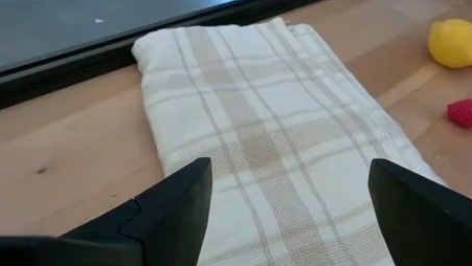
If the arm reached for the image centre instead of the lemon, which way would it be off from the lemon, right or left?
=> left
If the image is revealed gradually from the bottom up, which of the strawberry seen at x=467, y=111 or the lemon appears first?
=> the strawberry
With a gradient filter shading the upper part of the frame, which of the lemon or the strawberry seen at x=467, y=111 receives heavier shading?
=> the lemon
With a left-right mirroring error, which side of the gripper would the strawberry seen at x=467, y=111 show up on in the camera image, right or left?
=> left
